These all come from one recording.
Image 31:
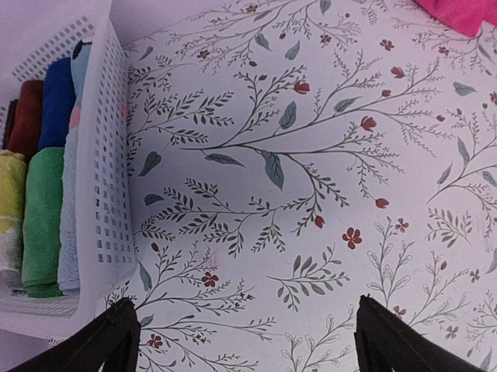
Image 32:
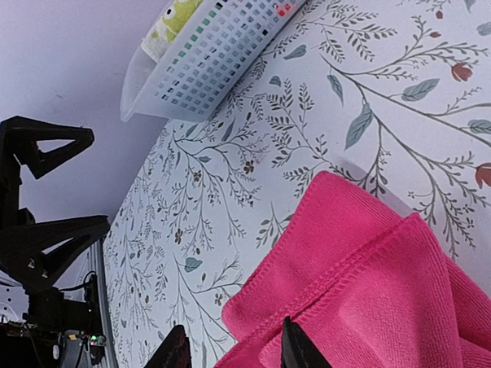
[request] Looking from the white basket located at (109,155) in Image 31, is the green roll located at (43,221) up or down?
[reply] Down.
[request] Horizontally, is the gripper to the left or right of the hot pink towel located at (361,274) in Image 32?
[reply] Left.
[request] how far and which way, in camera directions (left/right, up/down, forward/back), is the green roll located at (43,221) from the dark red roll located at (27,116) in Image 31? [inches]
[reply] Right 3.9 inches, down 5.0 inches, back 2.5 inches.
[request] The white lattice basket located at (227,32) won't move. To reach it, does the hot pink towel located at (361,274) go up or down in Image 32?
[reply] Up.
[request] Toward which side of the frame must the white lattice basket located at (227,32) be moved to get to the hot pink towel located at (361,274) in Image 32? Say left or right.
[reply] Right.
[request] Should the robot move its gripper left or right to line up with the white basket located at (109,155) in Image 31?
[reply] Left.
